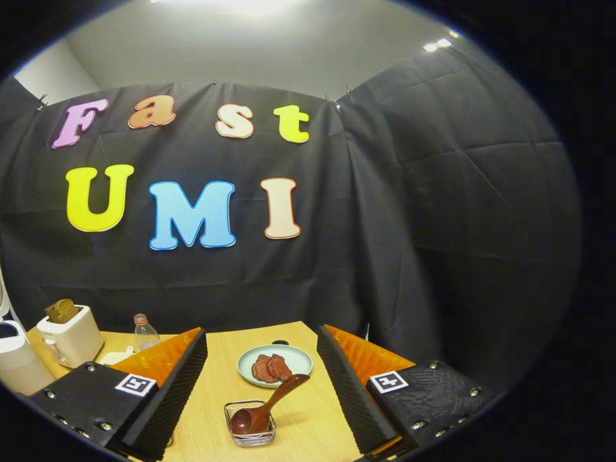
Is the surface at column 361, row 294 nearer the camera than the surface at column 170, row 171 is? Write 1 for yes and 0 for no.
0

Relative to the surface at column 332, row 340, how far back does the surface at column 132, row 275 sit? A rough figure will do.
51 centimeters

In terms of distance to the camera, which is greater: the surface at column 134, row 269 or the surface at column 317, row 211?
the surface at column 317, row 211

How far does the surface at column 178, row 133 lie from the point of view of this shot? A rough figure will do.
75 centimeters

